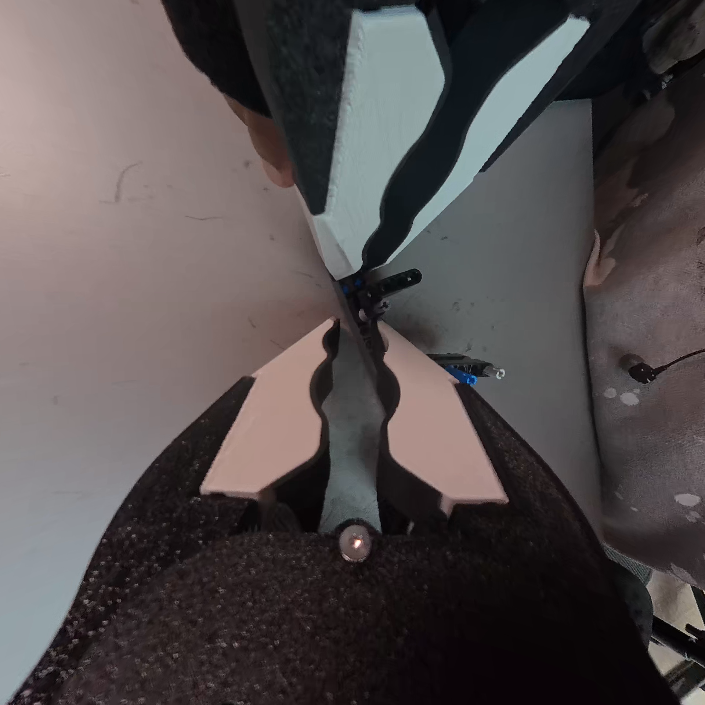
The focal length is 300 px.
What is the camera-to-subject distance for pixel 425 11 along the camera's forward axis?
0.158ft

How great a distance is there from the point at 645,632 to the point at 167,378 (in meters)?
0.391

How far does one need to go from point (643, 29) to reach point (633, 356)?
0.265m

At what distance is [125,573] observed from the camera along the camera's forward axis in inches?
2.00

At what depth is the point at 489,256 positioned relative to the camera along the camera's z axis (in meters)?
0.201

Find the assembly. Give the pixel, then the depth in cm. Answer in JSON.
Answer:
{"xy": [366, 295], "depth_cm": 13.9}

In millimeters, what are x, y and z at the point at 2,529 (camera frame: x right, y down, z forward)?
(-130, 66, 110)

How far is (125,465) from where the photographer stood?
0.408 ft

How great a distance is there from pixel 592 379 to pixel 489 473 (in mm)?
230

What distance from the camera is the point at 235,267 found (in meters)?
0.141

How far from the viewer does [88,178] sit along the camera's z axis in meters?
0.120

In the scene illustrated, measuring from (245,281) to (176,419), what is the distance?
0.071 meters

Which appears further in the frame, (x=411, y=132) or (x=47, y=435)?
(x=47, y=435)

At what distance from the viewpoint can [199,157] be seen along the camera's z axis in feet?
0.444

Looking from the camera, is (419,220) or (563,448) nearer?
(419,220)

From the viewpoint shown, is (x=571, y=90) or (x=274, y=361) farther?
(x=571, y=90)

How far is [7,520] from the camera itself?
111 millimetres

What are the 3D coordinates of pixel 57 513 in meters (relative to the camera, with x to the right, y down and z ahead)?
(-0.116, 0.063, 0.116)
